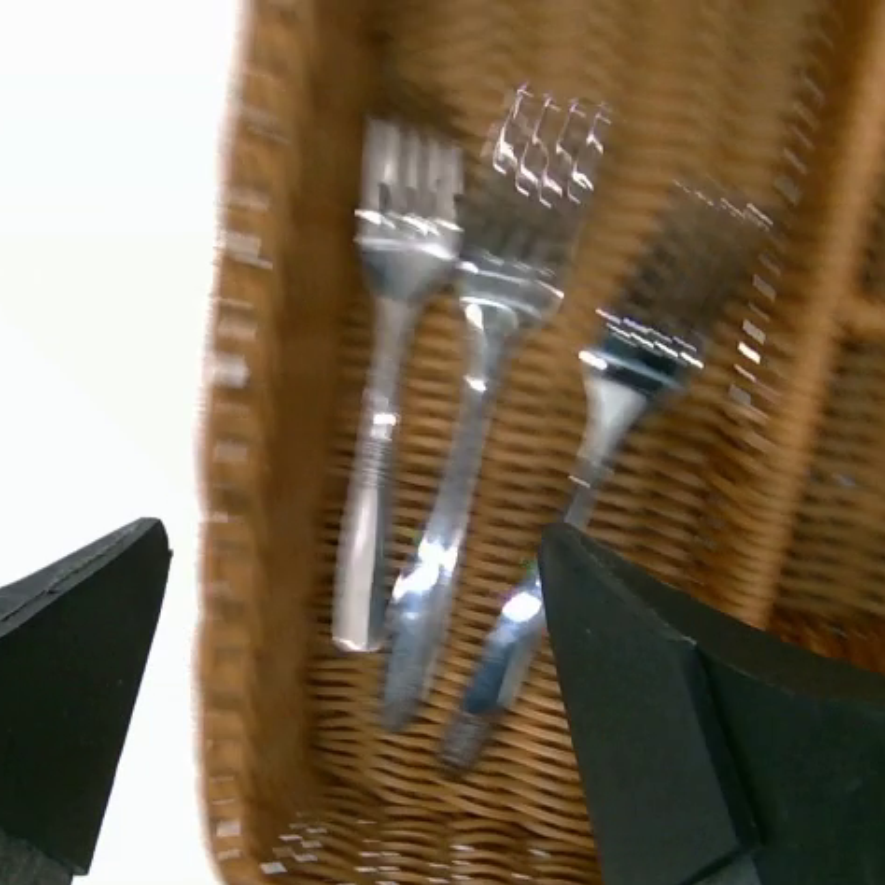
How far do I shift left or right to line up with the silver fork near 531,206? It comes to 46 mm right.
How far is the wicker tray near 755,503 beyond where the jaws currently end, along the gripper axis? 10 mm from the fingertips.
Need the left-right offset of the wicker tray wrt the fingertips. That's 86 mm right.
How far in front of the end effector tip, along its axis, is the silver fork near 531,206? About 94 mm along the axis.
